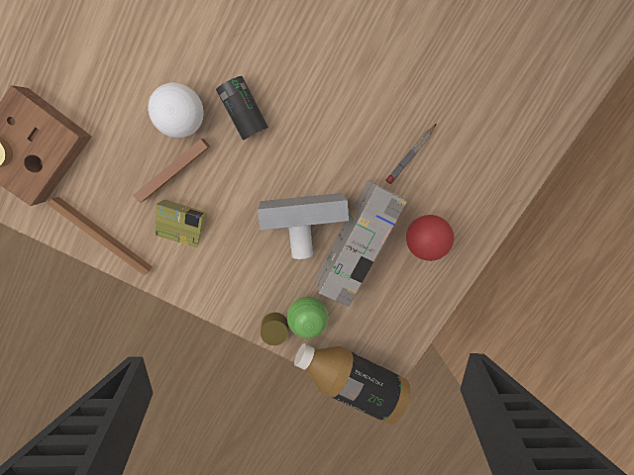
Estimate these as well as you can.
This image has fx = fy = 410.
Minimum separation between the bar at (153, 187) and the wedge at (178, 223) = 13mm
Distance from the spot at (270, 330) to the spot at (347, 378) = 113mm
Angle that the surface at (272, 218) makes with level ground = 0 degrees
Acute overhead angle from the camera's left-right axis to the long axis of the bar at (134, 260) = 42 degrees
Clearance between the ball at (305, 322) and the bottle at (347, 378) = 11mm
